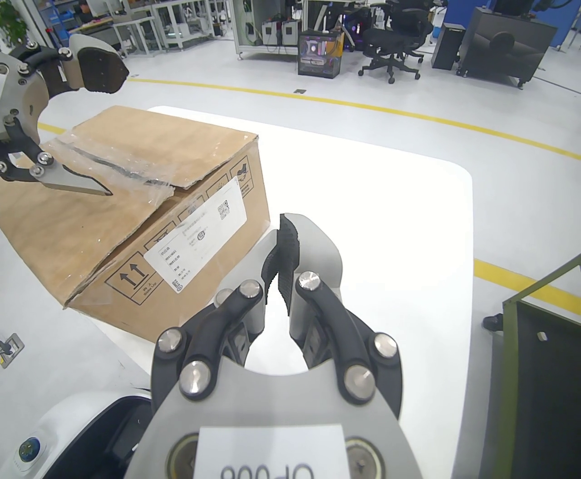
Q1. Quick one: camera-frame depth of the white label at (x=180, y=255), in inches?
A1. Close to 8.8 inches.

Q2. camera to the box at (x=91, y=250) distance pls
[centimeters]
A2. I'd estimate 16.7 centimeters.

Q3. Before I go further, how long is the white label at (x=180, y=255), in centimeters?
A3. Somewhere around 12.7 centimeters.

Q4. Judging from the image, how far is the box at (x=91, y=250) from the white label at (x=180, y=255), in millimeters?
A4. About 73 millimeters, straight-line.

